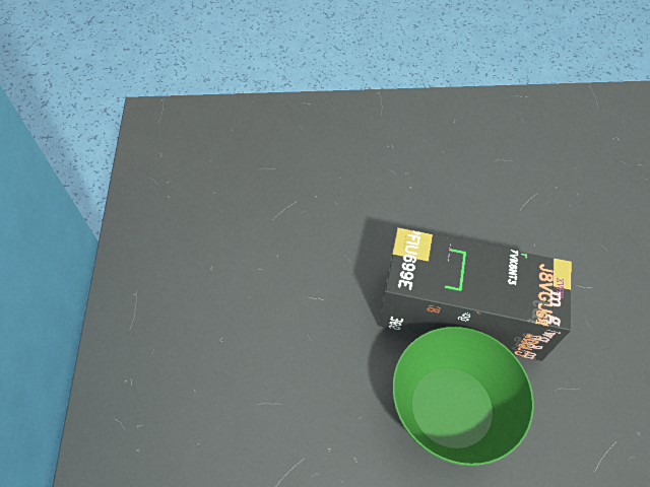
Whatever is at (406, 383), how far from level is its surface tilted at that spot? 58°.
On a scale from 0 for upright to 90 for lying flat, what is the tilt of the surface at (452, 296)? 90°.
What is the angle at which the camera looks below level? 58°.
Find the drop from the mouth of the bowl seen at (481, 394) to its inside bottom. 4 centimetres.
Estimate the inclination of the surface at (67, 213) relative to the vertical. 0°.
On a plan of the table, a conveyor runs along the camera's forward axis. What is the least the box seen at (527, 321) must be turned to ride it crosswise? 13°.
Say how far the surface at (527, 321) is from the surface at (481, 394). 8 centimetres.
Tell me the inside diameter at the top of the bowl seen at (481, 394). 11 centimetres.
